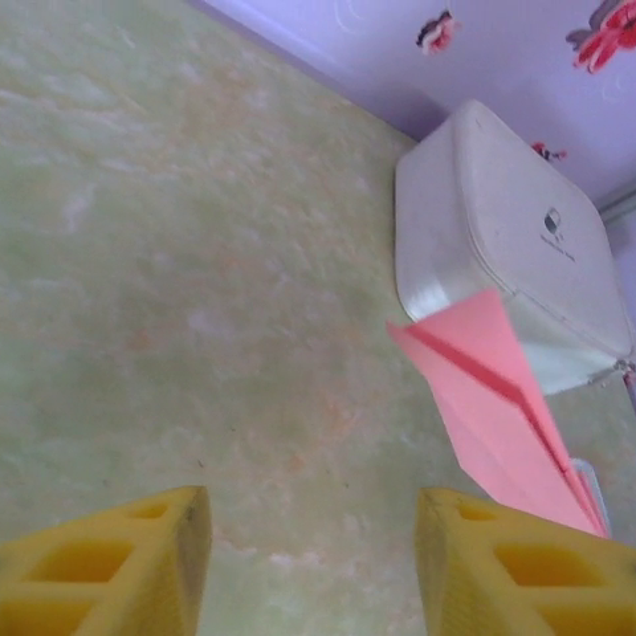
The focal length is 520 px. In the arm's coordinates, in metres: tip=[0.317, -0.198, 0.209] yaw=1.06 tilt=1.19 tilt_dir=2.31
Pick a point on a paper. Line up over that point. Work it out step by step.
Paper: at (467, 350)
Going straight down, the gripper lands at: (41, 570)
Gap right in the image ≈ 0.156 m
Gap up in the image ≈ 0.109 m
Image right, in the arm's axes = (cos(yaw), sin(yaw)) = (cos(1.06), sin(1.06)) = (0.489, 0.872)
Image up, in the arm's axes = (-sin(yaw), cos(yaw)) = (-0.872, 0.489)
Move = gap right × image right + gap up × image up = 0.156 × (0.489, 0.872) + 0.109 × (-0.872, 0.489) = (-0.019, 0.189) m
New position = tip + move = (0.317, -0.198) + (-0.019, 0.189) = (0.298, -0.009) m
Distance to move = √((-0.019)² + 0.189²) = 0.190 m
Lined up before moving (within 0.02 m)? 0.190 ≥ 0.02, so no
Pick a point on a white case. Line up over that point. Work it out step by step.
White case: at (489, 217)
Going straight down, the gripper lands at: (41, 570)
Gap right in the image ≈ 0.253 m
Gap up in the image ≈ 0.278 m
Image right, in the arm's axes = (cos(yaw), sin(yaw)) = (cos(1.06), sin(1.06)) = (0.489, 0.872)
Image up, in the arm's axes = (-sin(yaw), cos(yaw)) = (-0.872, 0.489)
Move = gap right × image right + gap up × image up = 0.253 × (0.489, 0.872) + 0.278 × (-0.872, 0.489) = (-0.119, 0.357) m
New position = tip + move = (0.317, -0.198) + (-0.119, 0.357) = (0.198, 0.159) m
Distance to move = √((-0.119)² + 0.357²) = 0.376 m
Lined up before moving (within 0.02 m)? 0.376 ≥ 0.02, so no
